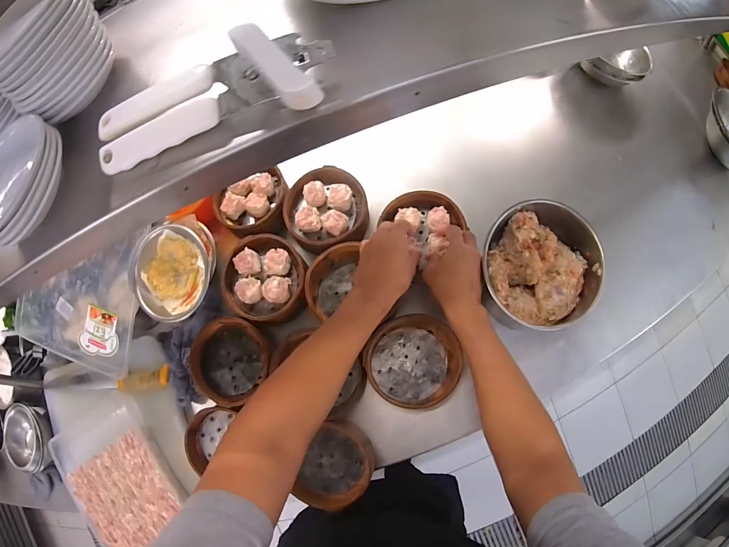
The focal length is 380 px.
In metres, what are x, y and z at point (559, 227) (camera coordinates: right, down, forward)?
(0.349, -0.075, 0.607)

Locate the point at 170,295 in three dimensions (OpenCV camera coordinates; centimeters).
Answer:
(-32.9, 4.3, 58.5)

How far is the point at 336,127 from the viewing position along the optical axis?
235 millimetres

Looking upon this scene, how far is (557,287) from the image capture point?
1.735 feet

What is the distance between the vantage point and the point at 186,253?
1.928 feet

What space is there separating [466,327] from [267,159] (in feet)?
1.101

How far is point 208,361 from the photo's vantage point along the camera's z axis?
2.105ft

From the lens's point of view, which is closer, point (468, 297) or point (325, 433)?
point (468, 297)

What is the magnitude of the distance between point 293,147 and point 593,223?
608 mm

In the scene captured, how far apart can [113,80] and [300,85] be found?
8.96 inches

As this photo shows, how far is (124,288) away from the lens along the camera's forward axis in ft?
1.879

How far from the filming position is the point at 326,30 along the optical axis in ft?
0.790

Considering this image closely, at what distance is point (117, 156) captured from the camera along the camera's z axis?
209 millimetres

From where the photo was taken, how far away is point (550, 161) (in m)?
0.703

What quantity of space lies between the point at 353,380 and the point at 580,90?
79.8cm

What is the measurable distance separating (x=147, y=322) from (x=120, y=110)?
530 millimetres

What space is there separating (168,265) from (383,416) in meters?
0.452

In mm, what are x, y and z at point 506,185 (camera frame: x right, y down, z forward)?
(283, -169, 697)

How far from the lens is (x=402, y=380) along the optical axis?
56.8 cm
